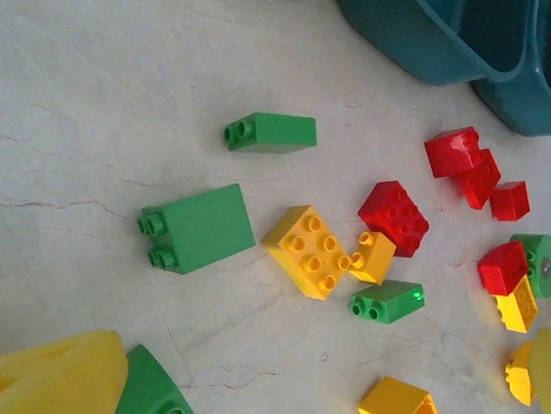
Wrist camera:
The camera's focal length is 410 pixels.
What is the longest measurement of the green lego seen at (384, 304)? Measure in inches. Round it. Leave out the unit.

2

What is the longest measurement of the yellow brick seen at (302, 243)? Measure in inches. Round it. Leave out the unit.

2

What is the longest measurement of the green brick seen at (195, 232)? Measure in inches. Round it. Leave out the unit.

2

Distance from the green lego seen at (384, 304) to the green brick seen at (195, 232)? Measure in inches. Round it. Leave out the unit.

5

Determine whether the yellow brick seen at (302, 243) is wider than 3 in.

no

